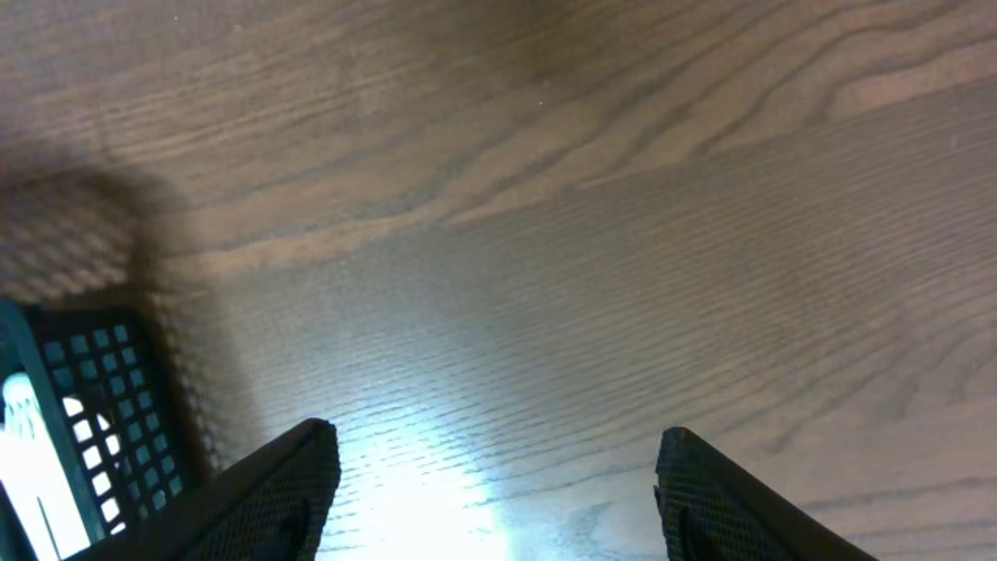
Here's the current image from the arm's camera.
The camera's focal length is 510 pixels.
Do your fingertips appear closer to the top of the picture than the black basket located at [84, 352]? no
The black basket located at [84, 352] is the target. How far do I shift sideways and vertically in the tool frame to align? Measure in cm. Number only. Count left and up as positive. [19, -6]
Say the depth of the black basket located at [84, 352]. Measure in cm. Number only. 23
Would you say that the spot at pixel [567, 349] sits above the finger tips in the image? yes
